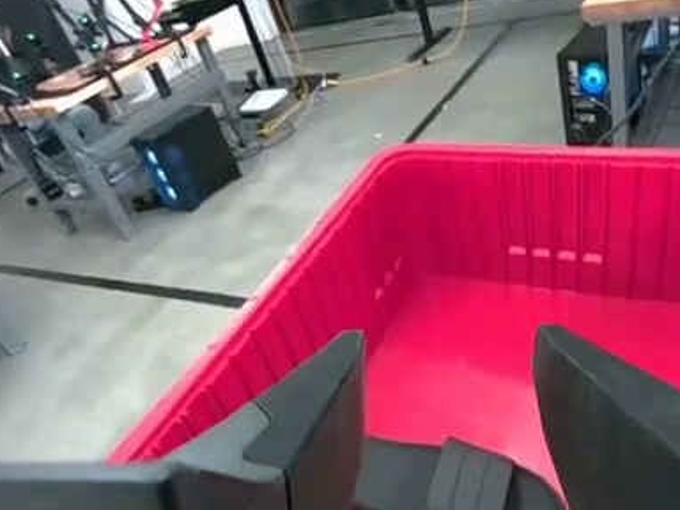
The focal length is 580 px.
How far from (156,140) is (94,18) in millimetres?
1132

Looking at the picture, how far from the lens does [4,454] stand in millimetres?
2338

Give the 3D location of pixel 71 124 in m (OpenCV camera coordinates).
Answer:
(-1.513, -0.740, 3.426)

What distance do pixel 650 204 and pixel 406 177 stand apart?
30.2 cm

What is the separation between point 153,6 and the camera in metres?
3.983

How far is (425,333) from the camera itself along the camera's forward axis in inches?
29.84

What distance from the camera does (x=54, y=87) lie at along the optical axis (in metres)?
3.553

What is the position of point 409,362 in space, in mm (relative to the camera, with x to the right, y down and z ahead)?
(90, 136, 725)

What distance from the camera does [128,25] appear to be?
13.337 ft

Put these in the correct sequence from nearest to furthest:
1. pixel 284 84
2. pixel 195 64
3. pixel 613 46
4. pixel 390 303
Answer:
pixel 390 303
pixel 613 46
pixel 195 64
pixel 284 84

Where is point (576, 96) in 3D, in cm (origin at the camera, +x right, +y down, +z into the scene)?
(117.1, -78.6, 272.8)

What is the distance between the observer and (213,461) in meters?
0.062

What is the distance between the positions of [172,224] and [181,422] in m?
3.329

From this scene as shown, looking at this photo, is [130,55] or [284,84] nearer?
[130,55]

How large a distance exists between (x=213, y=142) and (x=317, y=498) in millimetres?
3852

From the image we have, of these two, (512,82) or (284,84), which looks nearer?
(512,82)

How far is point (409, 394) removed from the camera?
683 millimetres

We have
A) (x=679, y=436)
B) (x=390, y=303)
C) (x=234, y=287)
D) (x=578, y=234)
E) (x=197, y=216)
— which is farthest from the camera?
(x=197, y=216)

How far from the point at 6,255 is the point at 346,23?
378.4 centimetres

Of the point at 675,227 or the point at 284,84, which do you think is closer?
the point at 675,227

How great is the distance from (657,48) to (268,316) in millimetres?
2984

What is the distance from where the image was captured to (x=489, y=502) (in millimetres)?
491

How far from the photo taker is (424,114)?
3918mm
